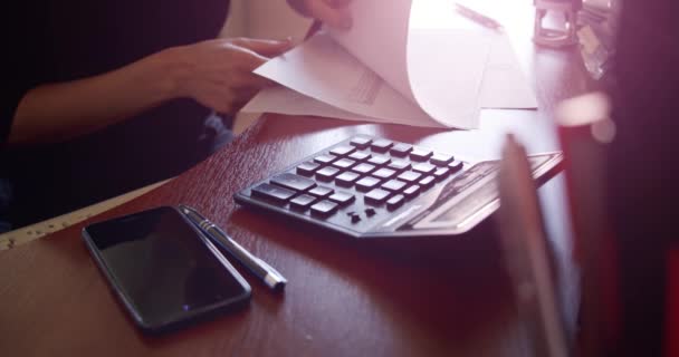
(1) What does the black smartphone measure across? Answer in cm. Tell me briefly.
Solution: I'd estimate 6.9 centimetres.
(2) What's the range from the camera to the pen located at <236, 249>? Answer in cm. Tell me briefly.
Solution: That's 62.0 centimetres.
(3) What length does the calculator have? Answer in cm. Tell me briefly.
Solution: 21.5 centimetres, roughly.
